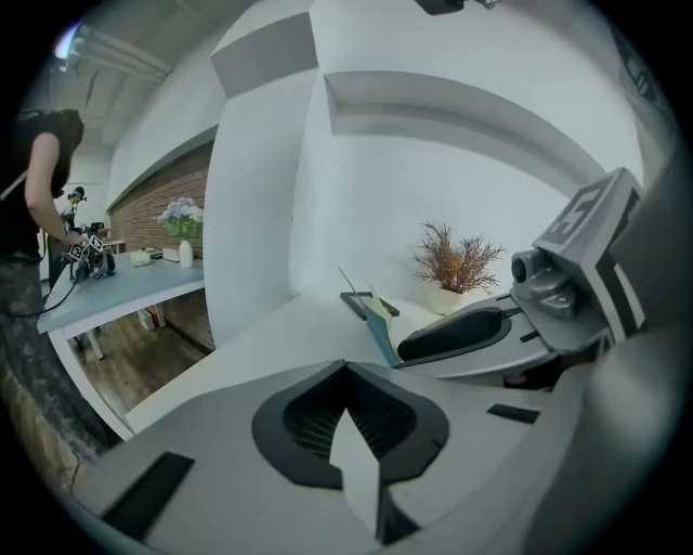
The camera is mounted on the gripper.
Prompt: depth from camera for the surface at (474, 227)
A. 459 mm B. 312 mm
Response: A

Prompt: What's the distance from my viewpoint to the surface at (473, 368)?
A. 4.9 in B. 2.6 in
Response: B

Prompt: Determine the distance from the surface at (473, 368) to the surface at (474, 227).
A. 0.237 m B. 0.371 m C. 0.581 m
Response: C

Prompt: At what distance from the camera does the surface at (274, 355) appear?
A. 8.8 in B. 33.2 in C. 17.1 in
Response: A

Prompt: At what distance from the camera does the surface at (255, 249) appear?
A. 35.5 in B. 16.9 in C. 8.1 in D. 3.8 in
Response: B

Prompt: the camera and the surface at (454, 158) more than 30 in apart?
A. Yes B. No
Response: B

